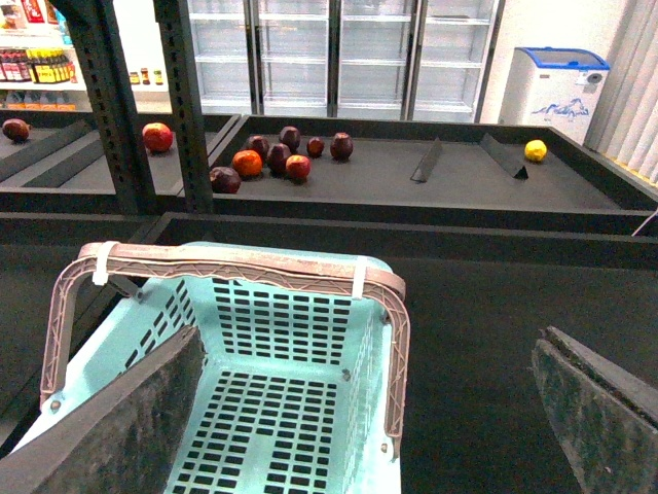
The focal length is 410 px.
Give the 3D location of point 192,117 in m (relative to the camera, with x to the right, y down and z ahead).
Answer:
(-0.254, -0.251, 0.764)

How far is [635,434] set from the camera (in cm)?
6.9

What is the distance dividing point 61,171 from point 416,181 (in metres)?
1.068

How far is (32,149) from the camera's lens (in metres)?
1.350

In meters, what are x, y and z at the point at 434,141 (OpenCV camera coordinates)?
(0.388, -0.405, 1.502)

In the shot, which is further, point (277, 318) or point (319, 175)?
point (319, 175)

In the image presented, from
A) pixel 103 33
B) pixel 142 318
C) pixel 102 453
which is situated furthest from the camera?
pixel 103 33

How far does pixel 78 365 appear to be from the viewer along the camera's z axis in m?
0.361

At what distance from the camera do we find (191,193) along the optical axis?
33.56 inches

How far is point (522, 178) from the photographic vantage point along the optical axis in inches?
50.08

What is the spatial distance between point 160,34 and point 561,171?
1.234 metres

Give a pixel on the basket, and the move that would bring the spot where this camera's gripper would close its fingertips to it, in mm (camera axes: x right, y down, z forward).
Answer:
[288,320], offset (-64, 73, 466)

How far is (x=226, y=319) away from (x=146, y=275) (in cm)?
25.9

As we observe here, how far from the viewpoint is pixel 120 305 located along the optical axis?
0.428 metres

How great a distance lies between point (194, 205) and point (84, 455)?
0.851 metres

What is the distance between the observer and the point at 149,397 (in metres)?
0.075

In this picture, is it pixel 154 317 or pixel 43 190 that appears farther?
pixel 43 190

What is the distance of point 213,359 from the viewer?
96mm
